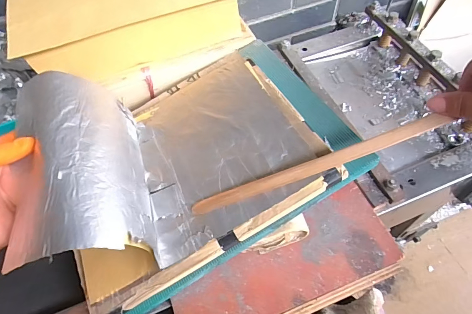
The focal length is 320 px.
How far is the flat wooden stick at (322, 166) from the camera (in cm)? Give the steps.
Endpoints: (192, 212), (447, 117)
Physical span: about 25.2 cm
Apparent span = sqrt((447 - 192)^2 + (212 - 117)^2) = 272 px
Depth = focal length * physical span / apparent span = 320 * 25.2 / 272 = 29.6 cm
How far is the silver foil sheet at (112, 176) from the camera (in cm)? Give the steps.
Endpoints: (10, 234), (212, 234)
Physical span: about 19.7 cm
Apparent span = 212 - 10 = 202 px
Depth = focal length * physical span / apparent span = 320 * 19.7 / 202 = 31.2 cm
